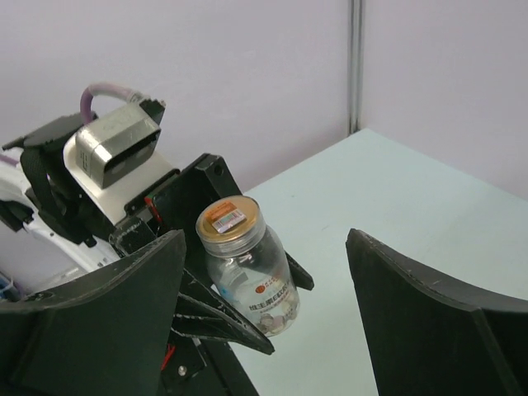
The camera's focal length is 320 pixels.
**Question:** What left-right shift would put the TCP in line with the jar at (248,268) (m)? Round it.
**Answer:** Left by 0.01 metres

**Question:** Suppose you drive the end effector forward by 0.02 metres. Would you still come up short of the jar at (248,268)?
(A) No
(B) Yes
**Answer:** (A) No

